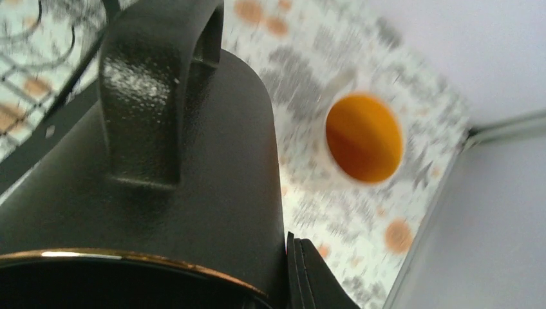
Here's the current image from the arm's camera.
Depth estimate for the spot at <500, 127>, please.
0.452 m
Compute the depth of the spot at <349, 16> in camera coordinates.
0.414 m
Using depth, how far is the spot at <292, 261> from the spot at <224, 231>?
0.022 m
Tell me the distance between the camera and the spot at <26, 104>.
0.266 m
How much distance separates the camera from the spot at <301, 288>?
0.061 m
